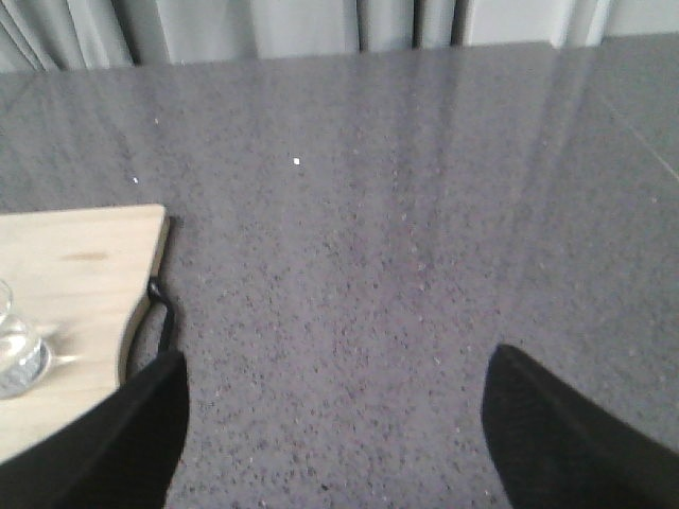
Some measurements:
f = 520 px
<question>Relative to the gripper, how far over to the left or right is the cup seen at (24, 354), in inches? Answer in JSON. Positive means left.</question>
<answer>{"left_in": 7.3}</answer>
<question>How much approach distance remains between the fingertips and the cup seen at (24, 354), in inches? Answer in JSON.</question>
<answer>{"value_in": 6.6}</answer>
